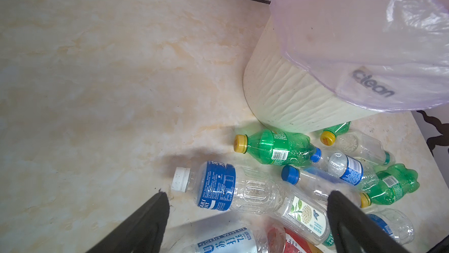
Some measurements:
If the robot must leave behind whichever item appears nearer the top of the photo, which of the white-capped bottle at (224, 187) or the green bottle at (280, 148) does it take?
(A) the white-capped bottle
(B) the green bottle
Answer: (A)
If you spun the picture half a turn, which of the green bottle at (280, 148) or the white-capped bottle at (224, 187) would sit higher in the frame?
(A) the white-capped bottle
(B) the green bottle
Answer: (A)
